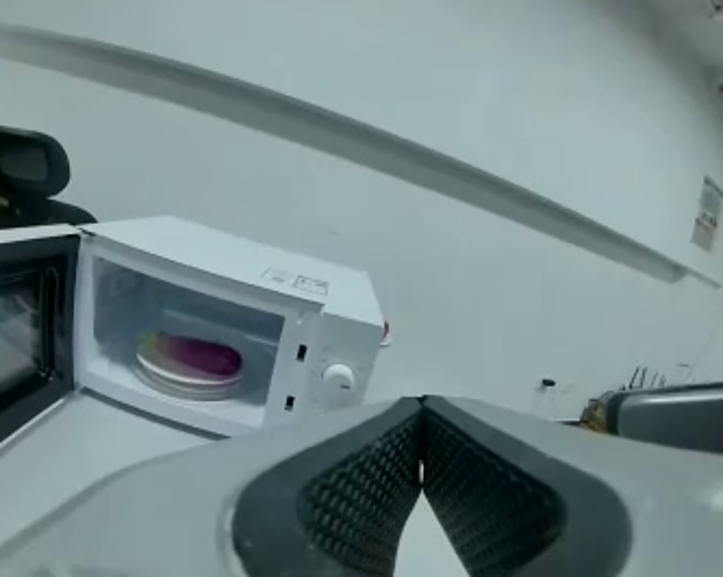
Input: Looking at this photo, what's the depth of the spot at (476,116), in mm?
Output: About 1308 millimeters.
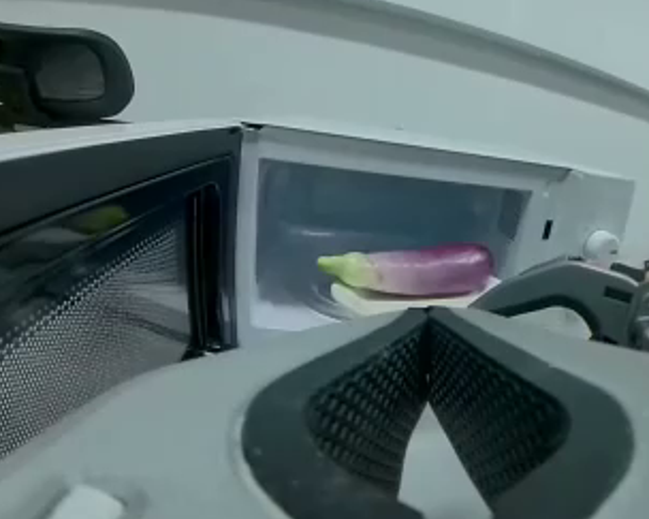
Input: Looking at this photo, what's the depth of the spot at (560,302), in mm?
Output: About 165 millimeters.
